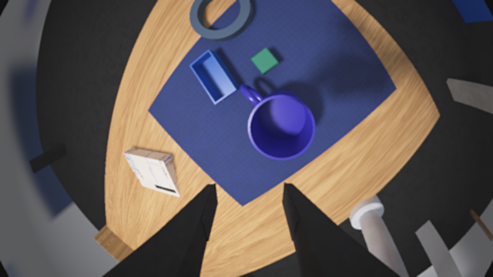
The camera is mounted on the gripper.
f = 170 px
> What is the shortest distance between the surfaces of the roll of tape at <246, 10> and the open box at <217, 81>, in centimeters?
1.9 centimetres
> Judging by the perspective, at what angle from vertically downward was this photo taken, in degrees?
23°
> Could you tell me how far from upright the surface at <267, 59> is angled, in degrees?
90°
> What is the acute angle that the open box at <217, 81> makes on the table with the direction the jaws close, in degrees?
57°
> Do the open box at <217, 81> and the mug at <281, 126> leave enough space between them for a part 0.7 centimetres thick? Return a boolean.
True
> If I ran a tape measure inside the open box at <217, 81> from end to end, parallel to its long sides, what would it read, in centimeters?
7.6 centimetres
